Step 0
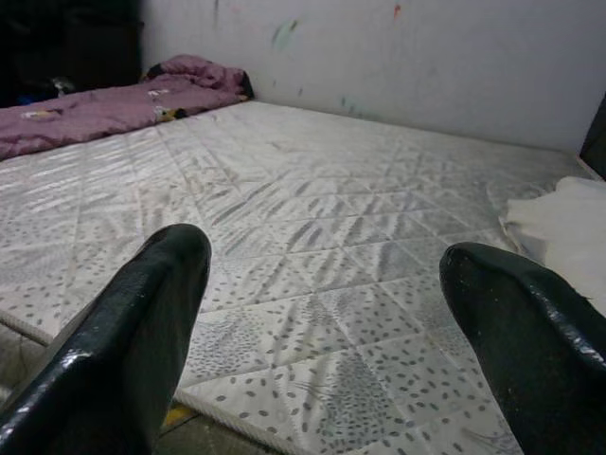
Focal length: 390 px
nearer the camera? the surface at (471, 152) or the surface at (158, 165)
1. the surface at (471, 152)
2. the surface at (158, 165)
2
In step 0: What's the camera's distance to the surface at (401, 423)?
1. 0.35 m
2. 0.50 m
1
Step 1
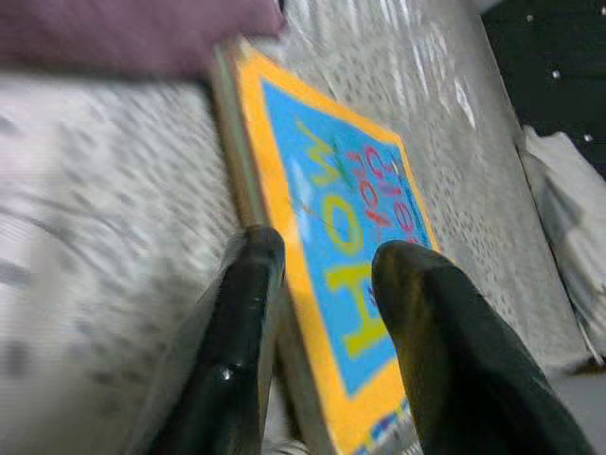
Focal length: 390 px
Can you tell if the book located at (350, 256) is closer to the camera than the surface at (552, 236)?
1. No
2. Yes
2
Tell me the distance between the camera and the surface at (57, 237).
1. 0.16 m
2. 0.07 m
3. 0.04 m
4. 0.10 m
4
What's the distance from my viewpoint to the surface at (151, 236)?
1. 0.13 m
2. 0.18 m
1
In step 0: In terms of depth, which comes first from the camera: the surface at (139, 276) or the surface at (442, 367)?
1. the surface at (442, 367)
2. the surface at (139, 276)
2
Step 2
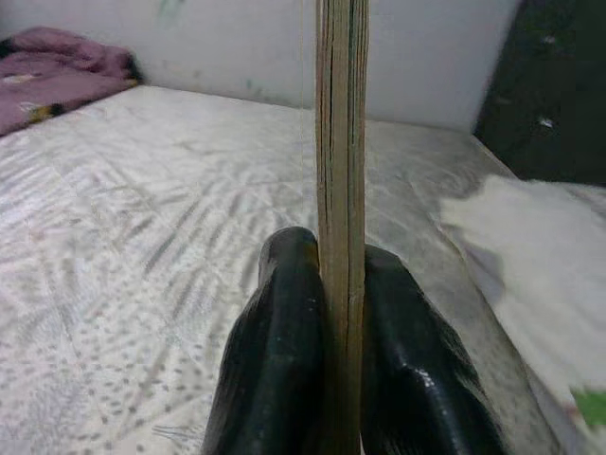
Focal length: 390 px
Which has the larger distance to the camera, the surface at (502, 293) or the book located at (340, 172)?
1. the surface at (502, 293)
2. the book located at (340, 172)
1
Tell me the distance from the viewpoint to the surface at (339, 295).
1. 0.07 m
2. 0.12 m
1
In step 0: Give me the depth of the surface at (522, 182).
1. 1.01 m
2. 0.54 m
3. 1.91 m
1
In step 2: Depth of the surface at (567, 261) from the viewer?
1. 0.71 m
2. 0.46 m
2
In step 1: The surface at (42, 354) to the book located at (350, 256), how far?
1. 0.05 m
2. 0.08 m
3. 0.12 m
3
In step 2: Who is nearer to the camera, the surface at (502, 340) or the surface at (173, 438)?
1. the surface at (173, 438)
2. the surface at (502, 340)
1
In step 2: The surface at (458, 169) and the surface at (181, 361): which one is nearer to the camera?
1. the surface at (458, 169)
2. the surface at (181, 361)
2
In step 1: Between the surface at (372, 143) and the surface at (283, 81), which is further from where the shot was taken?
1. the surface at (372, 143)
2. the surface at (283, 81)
1
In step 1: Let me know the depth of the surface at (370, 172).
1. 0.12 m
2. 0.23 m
2
